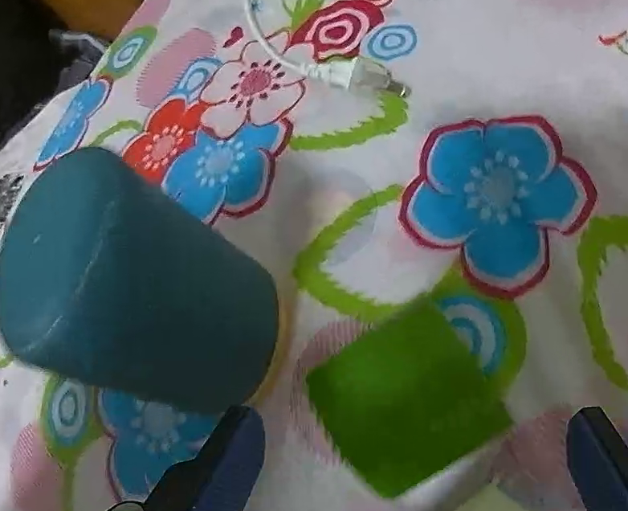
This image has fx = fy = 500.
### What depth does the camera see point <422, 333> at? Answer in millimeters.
180

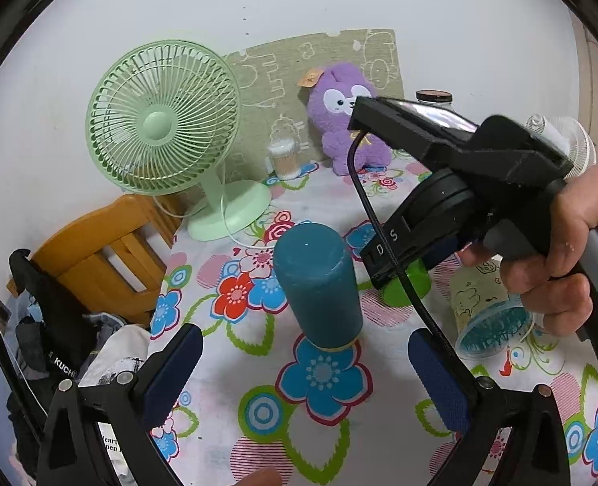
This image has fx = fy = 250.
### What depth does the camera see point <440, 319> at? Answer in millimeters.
204

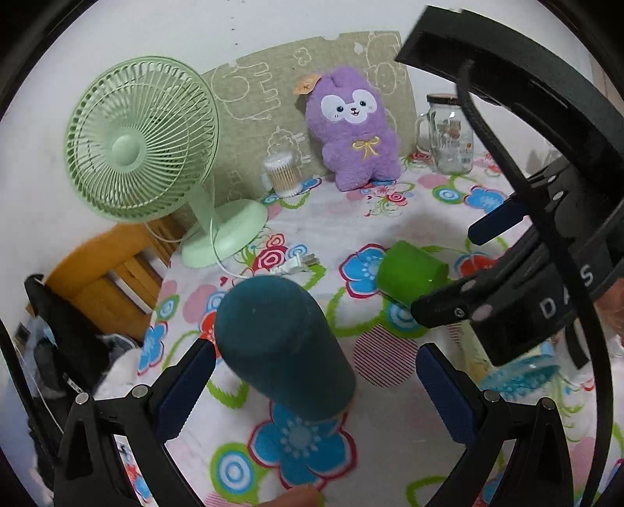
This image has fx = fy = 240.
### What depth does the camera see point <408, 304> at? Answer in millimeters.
188

